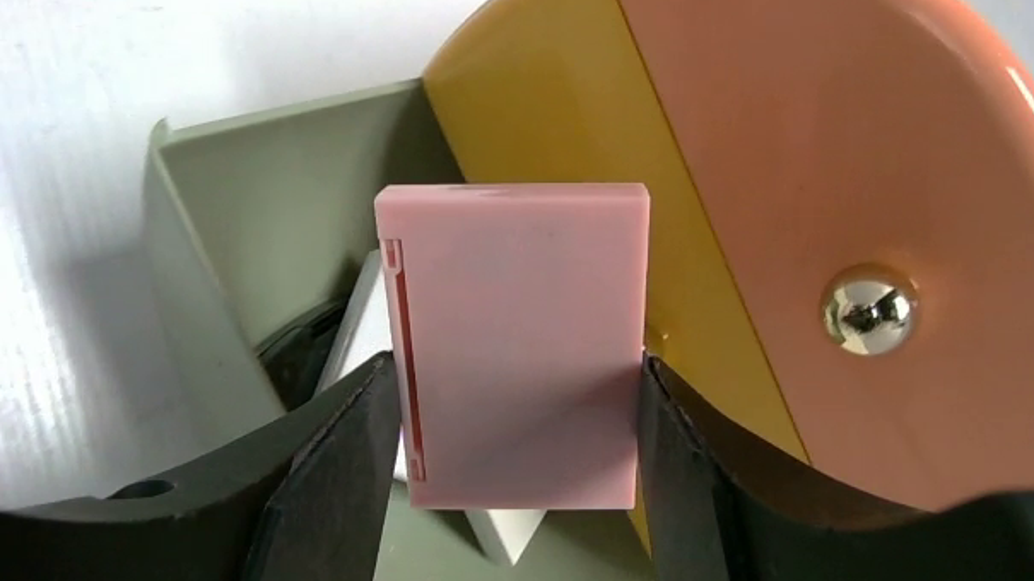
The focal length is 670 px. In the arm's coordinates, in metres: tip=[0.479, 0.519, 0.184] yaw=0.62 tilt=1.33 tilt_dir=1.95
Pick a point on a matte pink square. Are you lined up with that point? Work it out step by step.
Matte pink square: at (515, 281)
Going straight down, the gripper lands at: (519, 369)
Gap right in the image ≈ -0.018 m
Gap up in the image ≈ 0.011 m
Image right, in the arm's axes = (cos(yaw), sin(yaw)) = (cos(0.62), sin(0.62)) = (0.814, 0.581)
Image up, in the arm's axes = (-sin(yaw), cos(yaw)) = (-0.581, 0.814)
Move = gap right * image right + gap up * image up = -0.018 * (0.814, 0.581) + 0.011 * (-0.581, 0.814) = (-0.021, -0.002) m
Target = tip + move = (0.479, 0.519) + (-0.021, -0.002) = (0.458, 0.517) m
Length of the move = sqrt((-0.021)^2 + (-0.002)^2) = 0.021 m
Lined up (within 0.02 m)? 0.021 >= 0.02, so no
